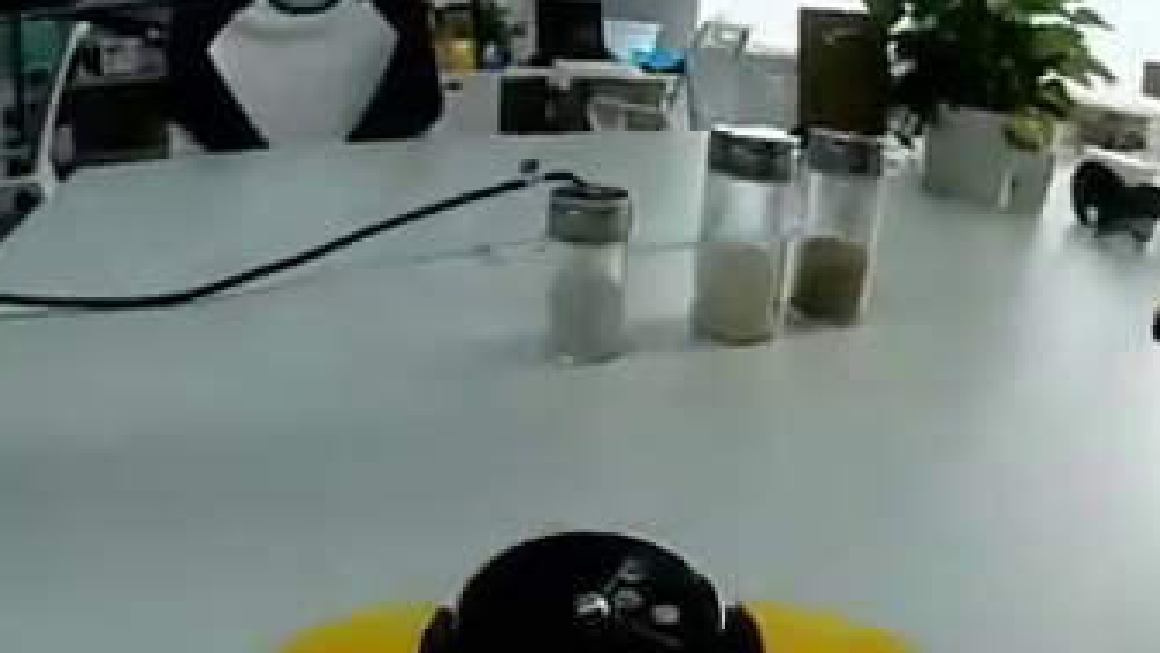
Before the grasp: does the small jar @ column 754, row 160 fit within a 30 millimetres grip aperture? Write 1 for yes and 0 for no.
0
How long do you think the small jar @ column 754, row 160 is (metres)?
0.128 metres
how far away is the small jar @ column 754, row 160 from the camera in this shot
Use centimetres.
39.7 centimetres
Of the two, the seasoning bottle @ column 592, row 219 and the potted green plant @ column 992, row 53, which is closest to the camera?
the seasoning bottle
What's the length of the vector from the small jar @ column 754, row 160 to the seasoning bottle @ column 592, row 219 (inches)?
4.0 inches
